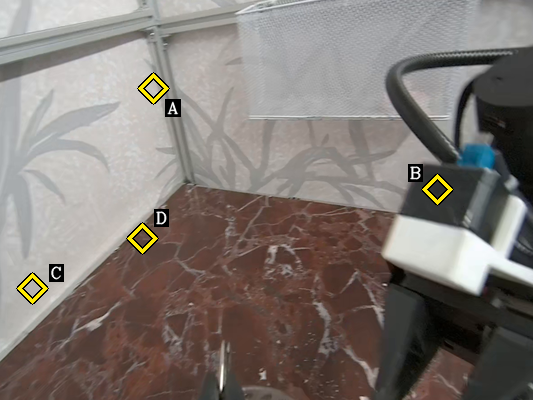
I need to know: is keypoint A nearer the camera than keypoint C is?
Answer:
nope
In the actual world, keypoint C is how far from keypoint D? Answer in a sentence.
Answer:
The direct distance between keypoint C and keypoint D works out to 22.9 cm.
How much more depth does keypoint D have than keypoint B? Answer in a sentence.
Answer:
The depth offset of keypoint D relative to keypoint B is 50.7 cm.
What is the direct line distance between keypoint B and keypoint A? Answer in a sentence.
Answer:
In the real scene, keypoint B and keypoint A are separated by 74.7 cm, point to point.
